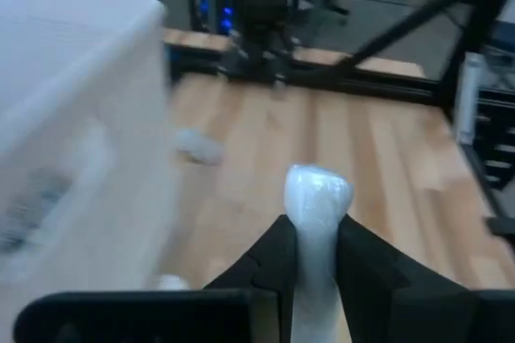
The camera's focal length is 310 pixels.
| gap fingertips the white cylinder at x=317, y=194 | 1.9 cm |
